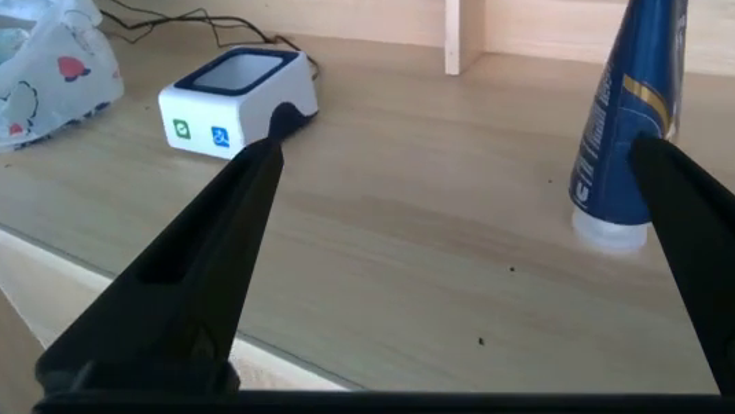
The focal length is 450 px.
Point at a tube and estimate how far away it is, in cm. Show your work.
Location: (627, 112)
Edges: (604, 73), (680, 95)
Apparent size = sqrt((680 - 604)**2 + (95 - 73)**2) = 79 px
Real size ~ 3.8 cm
Depth = focal length * real size / apparent size = 450 * 3.8 / 79 = 21.6 cm
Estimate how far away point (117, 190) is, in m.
0.37
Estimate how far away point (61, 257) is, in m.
0.30
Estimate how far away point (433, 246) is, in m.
0.30
